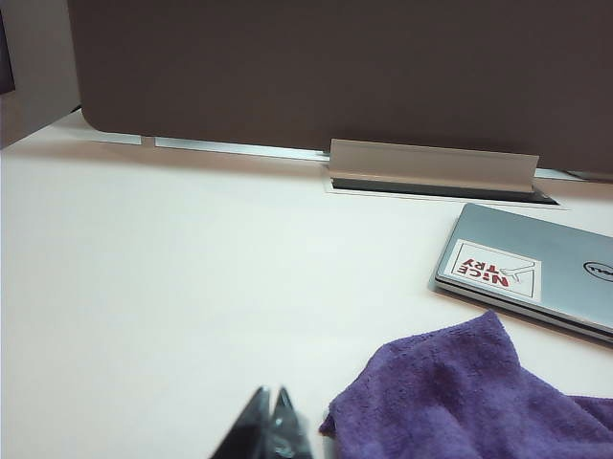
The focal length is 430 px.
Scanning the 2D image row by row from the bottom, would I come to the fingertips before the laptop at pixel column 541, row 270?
yes
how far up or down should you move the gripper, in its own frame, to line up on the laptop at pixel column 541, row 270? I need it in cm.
18.2 centimeters down
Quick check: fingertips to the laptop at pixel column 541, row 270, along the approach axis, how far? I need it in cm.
32.3 centimeters
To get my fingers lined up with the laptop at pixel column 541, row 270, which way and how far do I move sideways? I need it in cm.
24.7 centimeters right
